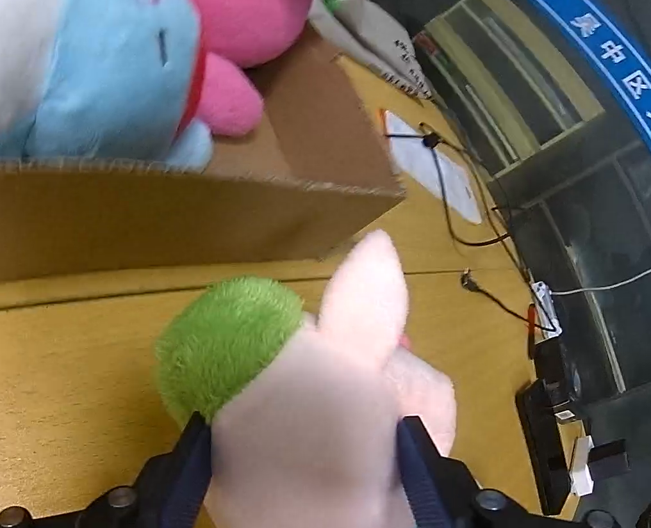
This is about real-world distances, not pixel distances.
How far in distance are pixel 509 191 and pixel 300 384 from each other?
72.0 cm

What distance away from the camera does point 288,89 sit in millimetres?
279

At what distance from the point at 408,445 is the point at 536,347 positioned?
0.476 metres

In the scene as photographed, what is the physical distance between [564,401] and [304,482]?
0.453 m

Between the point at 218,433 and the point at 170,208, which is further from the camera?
the point at 170,208

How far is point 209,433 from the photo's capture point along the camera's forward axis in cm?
10.3

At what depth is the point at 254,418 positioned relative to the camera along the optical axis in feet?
0.335

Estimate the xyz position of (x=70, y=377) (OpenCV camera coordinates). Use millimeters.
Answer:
(-109, 46, 139)

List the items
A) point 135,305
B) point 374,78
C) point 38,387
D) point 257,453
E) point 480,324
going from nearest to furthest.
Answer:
1. point 257,453
2. point 38,387
3. point 135,305
4. point 480,324
5. point 374,78

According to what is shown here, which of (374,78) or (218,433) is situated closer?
(218,433)

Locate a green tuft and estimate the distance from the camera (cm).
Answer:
[227,347], 10.5 cm

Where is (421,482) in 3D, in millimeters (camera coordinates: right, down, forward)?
(24, 51, 82)

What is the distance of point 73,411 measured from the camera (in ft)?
0.436

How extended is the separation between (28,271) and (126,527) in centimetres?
13.6

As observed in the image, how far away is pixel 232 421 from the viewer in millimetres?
103

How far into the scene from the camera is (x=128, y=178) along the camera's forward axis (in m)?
0.124

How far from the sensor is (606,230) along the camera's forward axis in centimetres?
57.3

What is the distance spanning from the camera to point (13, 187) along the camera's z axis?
3.88 inches
